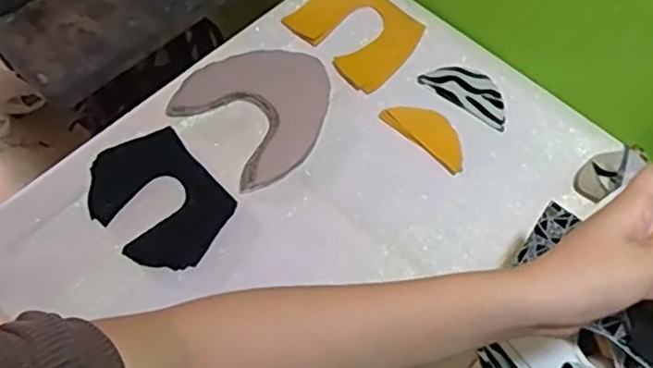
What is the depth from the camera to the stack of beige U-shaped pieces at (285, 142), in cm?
76.7
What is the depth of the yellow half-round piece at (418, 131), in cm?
74.5
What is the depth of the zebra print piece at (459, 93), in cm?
77.7
